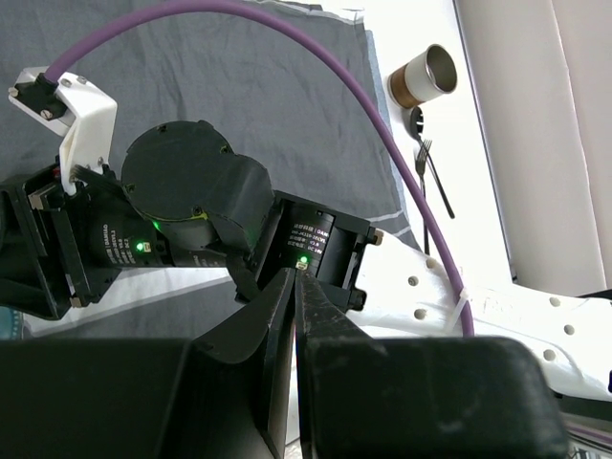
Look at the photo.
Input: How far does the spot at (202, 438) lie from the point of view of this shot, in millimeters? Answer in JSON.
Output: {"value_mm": 46}
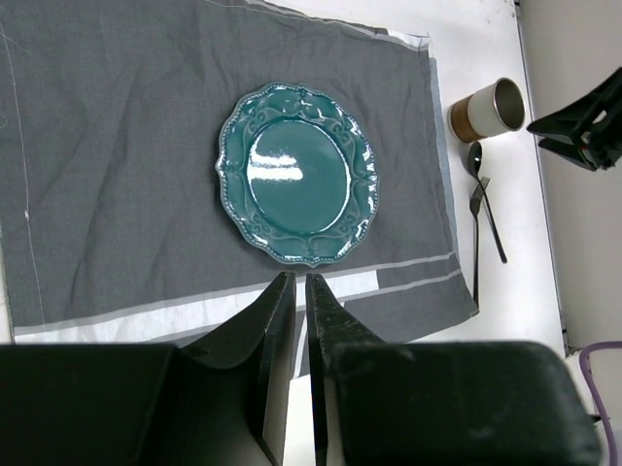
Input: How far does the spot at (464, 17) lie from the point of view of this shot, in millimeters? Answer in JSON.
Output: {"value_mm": 636}
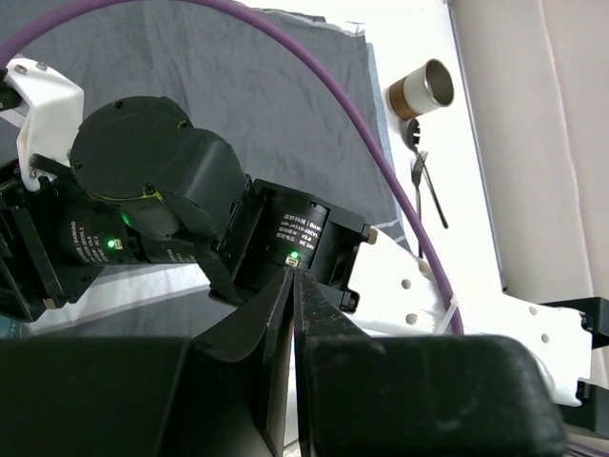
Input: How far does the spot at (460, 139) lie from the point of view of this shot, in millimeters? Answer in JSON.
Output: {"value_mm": 752}
